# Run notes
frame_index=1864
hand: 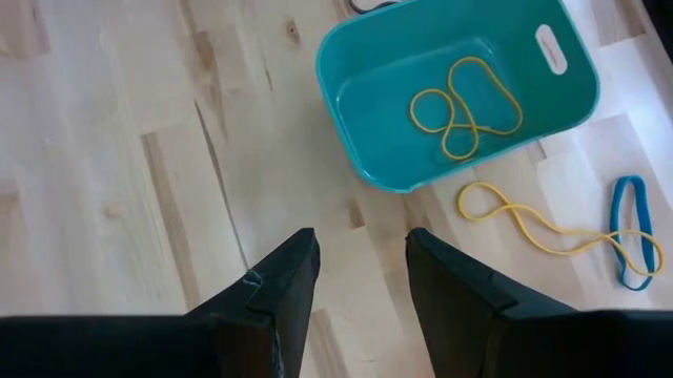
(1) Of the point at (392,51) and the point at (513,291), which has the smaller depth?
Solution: The point at (513,291) is nearer the lens.
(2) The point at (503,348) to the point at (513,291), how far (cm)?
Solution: Approximately 1.3cm.
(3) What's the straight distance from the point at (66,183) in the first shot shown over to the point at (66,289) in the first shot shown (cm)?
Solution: 7.2cm
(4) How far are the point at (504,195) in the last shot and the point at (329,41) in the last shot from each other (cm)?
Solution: Approximately 16.2cm.
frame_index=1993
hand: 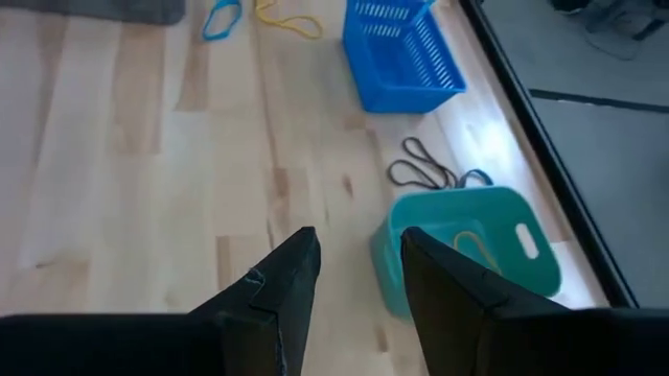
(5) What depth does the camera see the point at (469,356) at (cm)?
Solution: Roughly 6.6cm from the viewpoint.
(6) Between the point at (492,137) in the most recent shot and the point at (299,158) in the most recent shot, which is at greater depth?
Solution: The farther one is the point at (492,137) in the most recent shot.
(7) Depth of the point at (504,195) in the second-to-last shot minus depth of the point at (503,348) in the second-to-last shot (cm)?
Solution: It's 18.8cm deeper.
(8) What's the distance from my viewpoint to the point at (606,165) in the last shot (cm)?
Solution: Close to 187.3cm.
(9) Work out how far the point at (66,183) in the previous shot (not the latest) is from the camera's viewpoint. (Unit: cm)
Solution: Roughly 23.3cm.
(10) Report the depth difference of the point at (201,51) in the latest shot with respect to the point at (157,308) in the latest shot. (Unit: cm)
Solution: 11.9cm farther.
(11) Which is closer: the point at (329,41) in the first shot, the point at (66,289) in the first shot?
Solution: The closer one is the point at (329,41) in the first shot.
